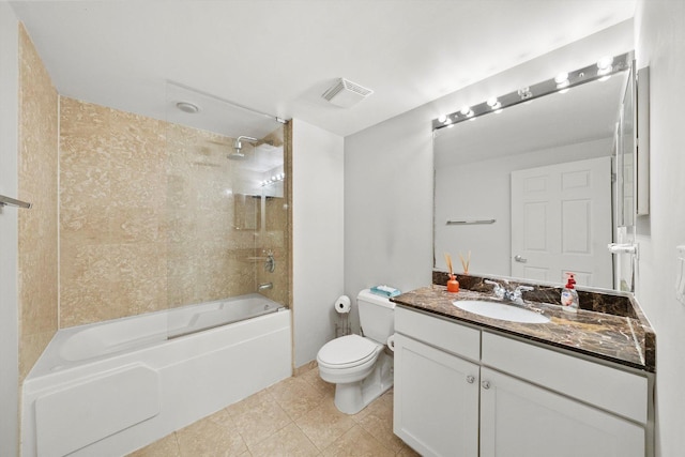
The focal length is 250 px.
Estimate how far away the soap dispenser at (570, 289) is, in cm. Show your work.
Endpoints: (567, 272), (572, 310)
True size ~ 20.5 cm
Size in the image = sqrt((572 - 567)**2 + (310 - 272)**2) = 38 px
Distance = focal length * true size / size in the image = 250 * 20.5 / 38 = 134.9 cm
